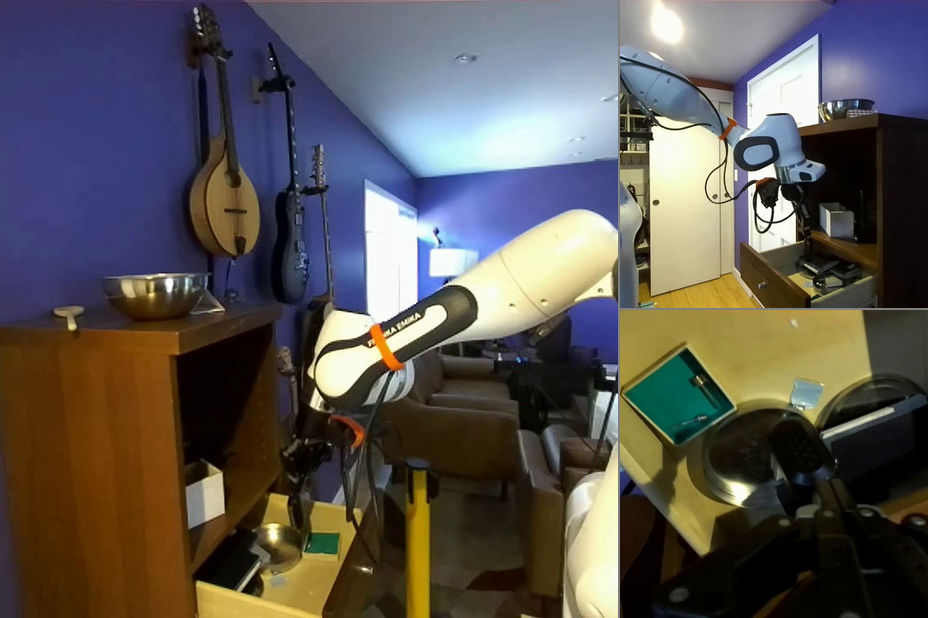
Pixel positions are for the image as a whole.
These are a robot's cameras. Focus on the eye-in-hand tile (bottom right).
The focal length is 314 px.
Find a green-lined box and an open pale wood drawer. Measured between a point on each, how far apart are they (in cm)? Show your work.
Green-lined box: at (663, 402), depth: about 28.9 cm
Open pale wood drawer: at (753, 336), depth: about 27.6 cm
Offset in the image plane: about 10.1 cm
Depth offset = 28.9 - 27.6 = 1.3 cm
Total distance = sqrt(offset in the image plane^2 + depth offset^2) = sqrt(10.1^2 + 1.3^2) = 10.2 cm
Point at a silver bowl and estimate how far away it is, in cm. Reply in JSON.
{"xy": [730, 483], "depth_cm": 35.8}
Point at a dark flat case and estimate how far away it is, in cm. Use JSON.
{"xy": [873, 438], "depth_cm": 32.3}
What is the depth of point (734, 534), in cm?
41.4
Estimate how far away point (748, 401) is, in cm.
31.1
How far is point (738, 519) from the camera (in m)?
0.40
